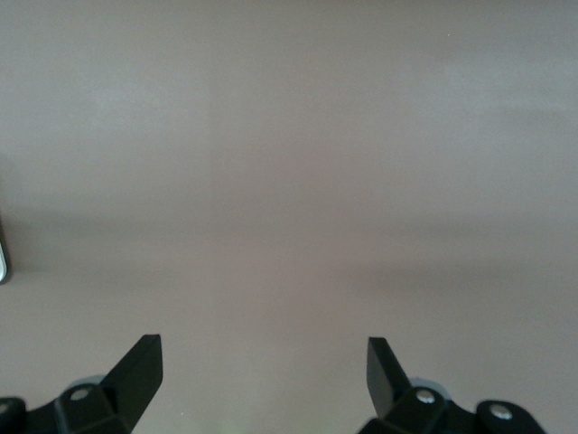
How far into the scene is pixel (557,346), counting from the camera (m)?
0.610 meters.
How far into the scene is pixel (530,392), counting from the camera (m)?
0.630 meters.
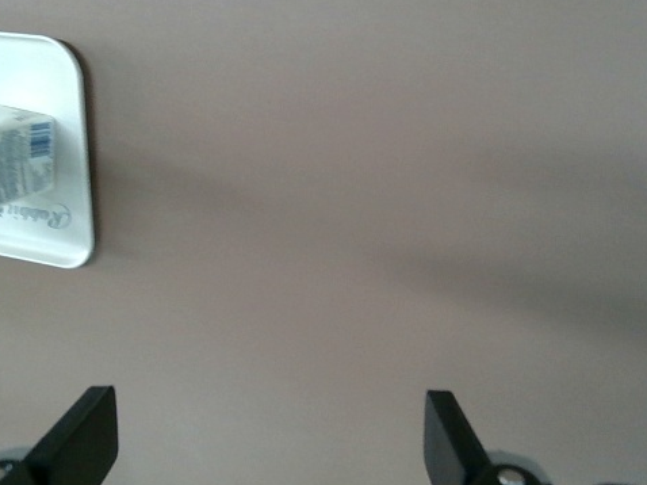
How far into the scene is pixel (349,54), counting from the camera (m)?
0.387 meters.
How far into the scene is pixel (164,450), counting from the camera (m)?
0.590 meters.
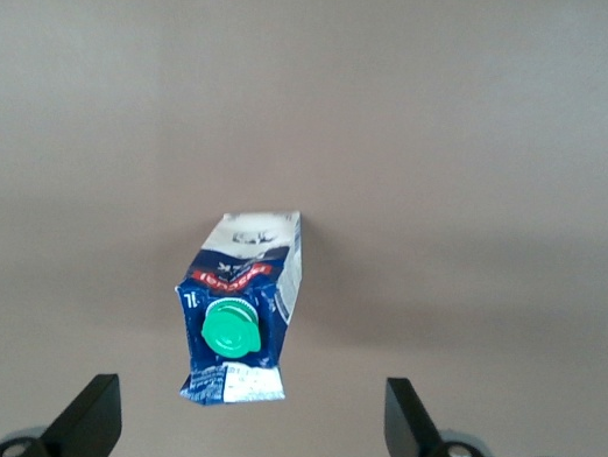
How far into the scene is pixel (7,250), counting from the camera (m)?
0.446 meters.
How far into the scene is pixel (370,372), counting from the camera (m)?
0.465 meters.
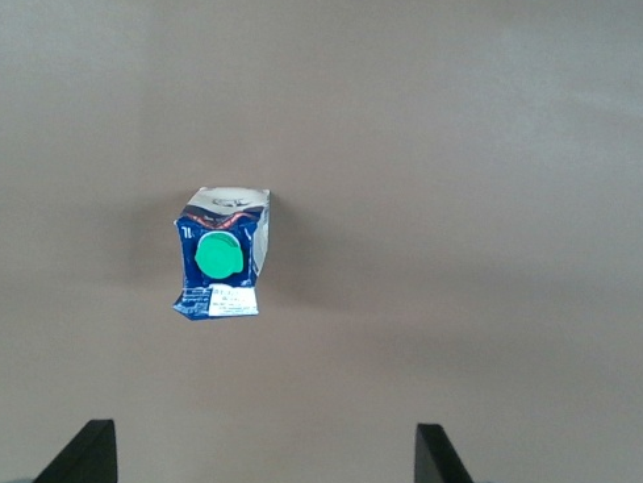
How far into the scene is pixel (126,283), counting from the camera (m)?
0.557 meters.
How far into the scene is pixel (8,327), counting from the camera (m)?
0.556 meters.
